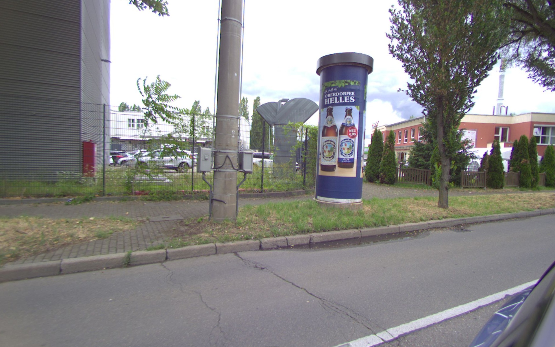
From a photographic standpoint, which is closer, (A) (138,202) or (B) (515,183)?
(A) (138,202)

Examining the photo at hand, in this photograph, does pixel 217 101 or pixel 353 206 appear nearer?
pixel 217 101

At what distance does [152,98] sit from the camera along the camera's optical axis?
877cm

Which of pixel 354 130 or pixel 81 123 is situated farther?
pixel 81 123

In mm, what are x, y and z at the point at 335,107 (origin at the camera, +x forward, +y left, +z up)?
(7830, -1692, 1653)

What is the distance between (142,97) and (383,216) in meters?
7.77

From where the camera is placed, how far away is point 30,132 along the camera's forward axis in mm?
9647

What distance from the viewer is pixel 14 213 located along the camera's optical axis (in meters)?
6.33

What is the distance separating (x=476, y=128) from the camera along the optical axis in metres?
32.4

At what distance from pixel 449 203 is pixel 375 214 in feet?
10.6

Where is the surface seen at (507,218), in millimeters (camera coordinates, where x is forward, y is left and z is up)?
(8894, -7246, -1445)

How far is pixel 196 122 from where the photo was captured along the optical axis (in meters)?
9.18

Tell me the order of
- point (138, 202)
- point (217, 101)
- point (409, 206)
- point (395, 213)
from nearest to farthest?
point (217, 101)
point (395, 213)
point (138, 202)
point (409, 206)

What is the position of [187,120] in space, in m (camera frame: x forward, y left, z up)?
(9.10, 2.74, 1.53)

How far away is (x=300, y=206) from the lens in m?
7.84

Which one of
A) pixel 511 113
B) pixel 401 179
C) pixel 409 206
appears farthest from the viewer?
pixel 511 113

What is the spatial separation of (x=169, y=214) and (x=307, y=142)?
672 cm

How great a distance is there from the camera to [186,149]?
9172 millimetres

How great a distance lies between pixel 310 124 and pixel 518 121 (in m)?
32.5

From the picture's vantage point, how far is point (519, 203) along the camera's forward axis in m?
10.9

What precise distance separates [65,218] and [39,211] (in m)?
1.30

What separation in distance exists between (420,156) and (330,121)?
44.6 feet

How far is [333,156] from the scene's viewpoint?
313 inches
